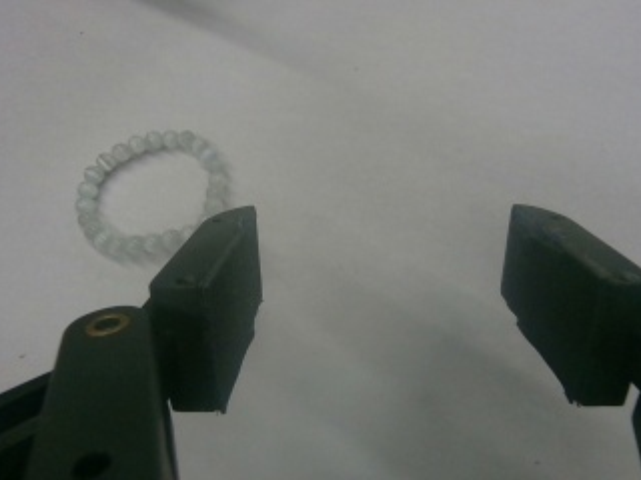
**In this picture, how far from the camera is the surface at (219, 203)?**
around 14.2cm

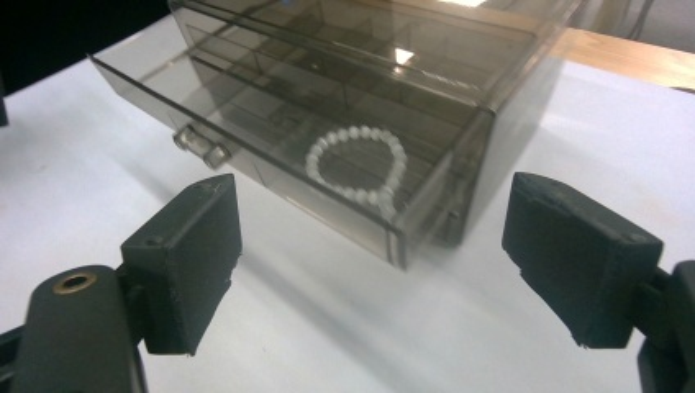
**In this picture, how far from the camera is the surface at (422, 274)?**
around 21.2cm

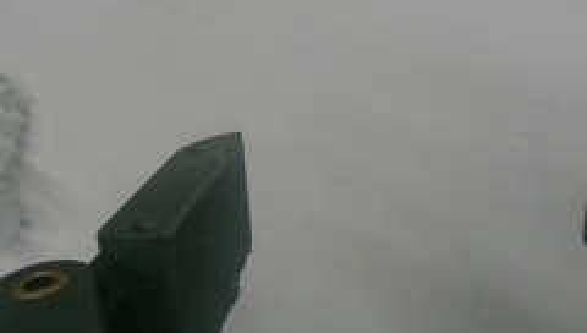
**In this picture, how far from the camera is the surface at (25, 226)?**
around 15.2cm

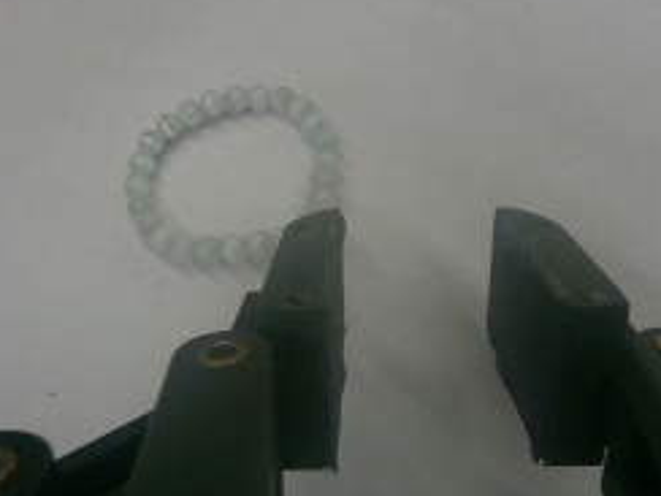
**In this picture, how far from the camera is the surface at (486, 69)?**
around 14.2cm

